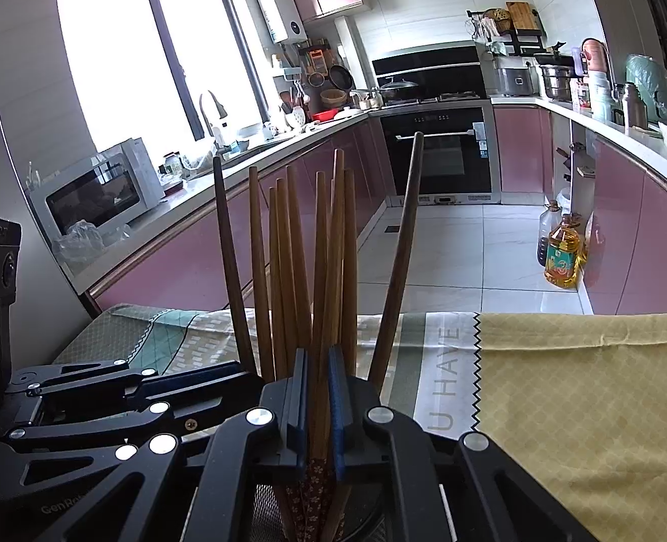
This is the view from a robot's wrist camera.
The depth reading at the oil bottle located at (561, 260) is 1169 millimeters.
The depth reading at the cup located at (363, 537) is 83 millimeters.
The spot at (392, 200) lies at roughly 2429 millimeters from the camera.
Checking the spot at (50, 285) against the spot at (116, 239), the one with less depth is the spot at (50, 285).
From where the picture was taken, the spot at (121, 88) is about 1090 millimeters away.
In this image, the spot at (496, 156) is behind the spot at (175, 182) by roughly 748 millimeters.
